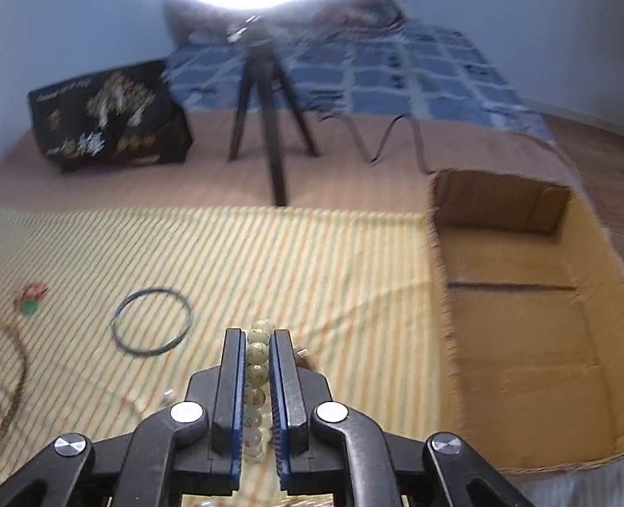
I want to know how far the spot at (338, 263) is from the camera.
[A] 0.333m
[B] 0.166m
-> [A] 0.333m
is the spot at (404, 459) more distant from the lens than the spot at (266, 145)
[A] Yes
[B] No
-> [B] No
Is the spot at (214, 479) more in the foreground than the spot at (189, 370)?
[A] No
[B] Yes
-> [B] Yes
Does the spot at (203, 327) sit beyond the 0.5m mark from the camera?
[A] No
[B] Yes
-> [A] No
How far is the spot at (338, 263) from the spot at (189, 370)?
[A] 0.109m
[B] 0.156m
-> [B] 0.156m
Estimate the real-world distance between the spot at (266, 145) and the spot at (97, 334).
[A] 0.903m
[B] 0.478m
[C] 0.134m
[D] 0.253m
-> [D] 0.253m
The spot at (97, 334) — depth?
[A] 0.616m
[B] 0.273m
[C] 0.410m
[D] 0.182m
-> [B] 0.273m
